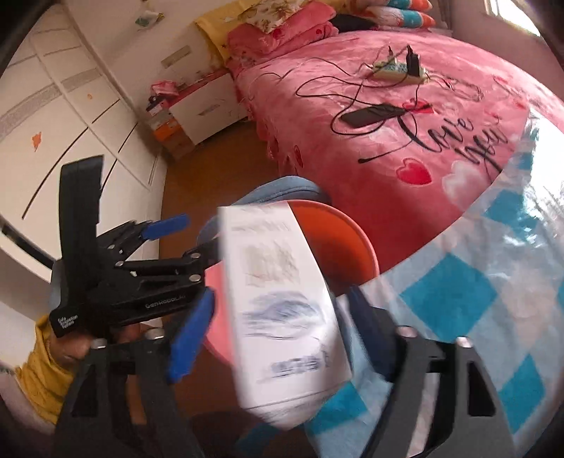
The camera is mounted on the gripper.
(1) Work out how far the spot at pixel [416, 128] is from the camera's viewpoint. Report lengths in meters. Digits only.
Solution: 0.32
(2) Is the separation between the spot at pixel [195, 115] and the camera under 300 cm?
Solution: yes
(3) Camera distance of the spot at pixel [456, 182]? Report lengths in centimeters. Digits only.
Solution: 23
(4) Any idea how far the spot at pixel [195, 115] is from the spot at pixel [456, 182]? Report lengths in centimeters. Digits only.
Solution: 163
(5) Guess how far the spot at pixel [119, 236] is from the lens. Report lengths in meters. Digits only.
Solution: 0.16
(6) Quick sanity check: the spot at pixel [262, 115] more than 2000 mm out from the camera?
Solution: no
